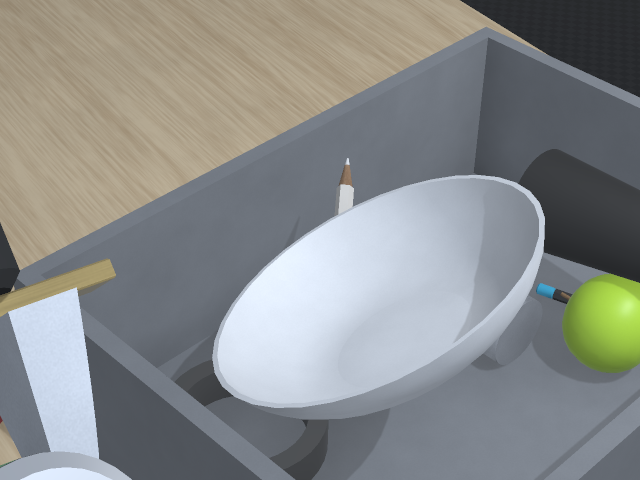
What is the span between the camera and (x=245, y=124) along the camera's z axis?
102.3cm

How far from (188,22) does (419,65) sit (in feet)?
1.159

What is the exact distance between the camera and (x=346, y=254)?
739mm

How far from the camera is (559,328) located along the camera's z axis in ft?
2.728

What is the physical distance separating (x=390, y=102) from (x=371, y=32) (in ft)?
1.020

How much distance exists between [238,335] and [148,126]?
0.364 metres

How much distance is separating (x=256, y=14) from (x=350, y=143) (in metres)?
0.369

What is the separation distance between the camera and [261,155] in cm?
77.8

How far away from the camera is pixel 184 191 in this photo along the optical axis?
0.748 m

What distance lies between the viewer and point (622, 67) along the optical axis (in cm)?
278.2

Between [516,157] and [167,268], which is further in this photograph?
[516,157]

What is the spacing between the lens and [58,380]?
339 millimetres

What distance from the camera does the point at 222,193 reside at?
76.5 cm

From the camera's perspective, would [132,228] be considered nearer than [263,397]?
No

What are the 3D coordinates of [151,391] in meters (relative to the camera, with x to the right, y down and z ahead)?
(-0.082, 0.074, 0.621)

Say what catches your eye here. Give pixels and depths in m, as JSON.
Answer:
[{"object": "bowl", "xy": [383, 299], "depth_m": 0.717}]

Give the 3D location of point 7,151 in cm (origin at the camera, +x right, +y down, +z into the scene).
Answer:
(-24.3, -6.9, 98.8)

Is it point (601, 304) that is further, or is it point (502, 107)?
point (502, 107)
